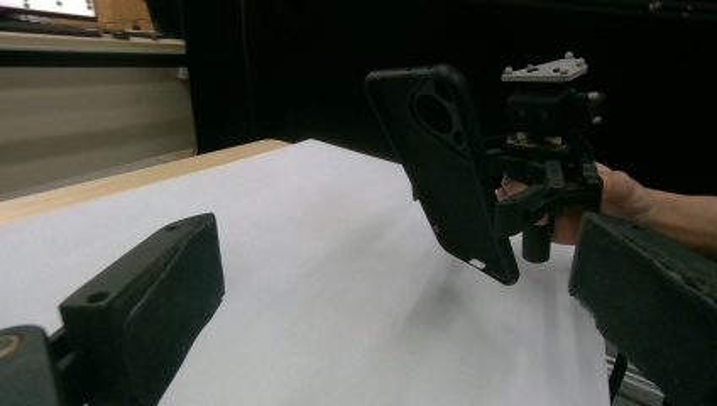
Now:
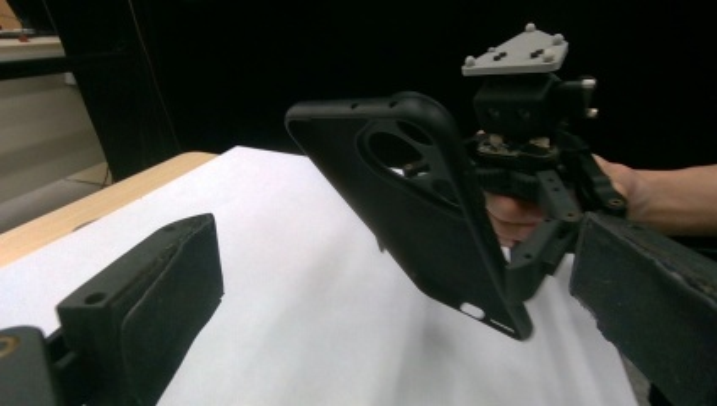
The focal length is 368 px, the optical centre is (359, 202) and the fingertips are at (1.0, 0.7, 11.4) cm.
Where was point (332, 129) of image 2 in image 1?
[391, 89]
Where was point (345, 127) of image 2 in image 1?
[402, 87]
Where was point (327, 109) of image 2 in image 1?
[392, 72]
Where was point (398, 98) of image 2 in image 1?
[433, 64]
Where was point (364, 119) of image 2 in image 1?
[414, 78]
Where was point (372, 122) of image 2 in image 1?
[420, 84]
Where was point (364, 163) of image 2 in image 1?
[411, 119]
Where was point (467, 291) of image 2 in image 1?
[474, 245]
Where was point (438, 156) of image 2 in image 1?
[455, 111]
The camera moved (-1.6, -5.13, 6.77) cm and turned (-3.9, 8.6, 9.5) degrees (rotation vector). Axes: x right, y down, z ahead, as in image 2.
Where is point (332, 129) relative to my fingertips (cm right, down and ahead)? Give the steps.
Match in image 1: (391, 89)
Lens distortion: small
Without the rotation = (391, 89) rotated by (3.9, -8.6, -9.5) degrees = (314, 62)
Shift in y = 62 - 129 = -67 px
Pixels from centre = 62 - 202 = -140 px
Depth = (focal length * move down - pixels from centre * move ahead) / shift = (368 * (-5.13) - (-140) * 6.77) / (-67) = (-1887.84 - (-947.8)) / (-67) = -940.04 / (-67) = 14.0 cm
Right of the camera = (x - centre x) * depth / focal length = (332 - 359) * 14.0 / 368 = -1.0 cm
Down from the camera = (y - centre y) * depth / focal length = (129 - 202) * 14.0 / 368 = -2.8 cm
Offset = (right, down, depth) - fingertips = (-1.0, -2.8, 14.0) - (1.0, 0.7, 11.4) = (-2.0, -3.5, 2.6) cm
Between the fingers? no
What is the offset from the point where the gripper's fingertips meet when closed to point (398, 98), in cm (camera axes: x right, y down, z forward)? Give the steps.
Match in image 1: (433, 64)
Lens distortion: small
Without the rotation = (433, 64) rotated by (3.9, -8.6, -9.5) degrees = (352, 31)
Shift in y = 31 - 98 = -67 px
Pixels from centre = 31 - 202 = -171 px
Depth = (focal length * move down - pixels from centre * move ahead) / shift = (368 * (-5.13) - (-171) * 6.77) / (-67) = (-1887.84 - (-1157.67)) / (-67) = -730.17 / (-67) = 10.9 cm
Right of the camera = (x - centre x) * depth / focal length = (398 - 359) * 10.9 / 368 = 1.2 cm
Down from the camera = (y - centre y) * depth / focal length = (98 - 202) * 10.9 / 368 = -3.1 cm
Offset = (right, down, depth) - fingertips = (1.2, -3.1, 10.9) - (1.0, 0.7, 11.4) = (0.2, -3.8, -0.5) cm
Between the fingers? no
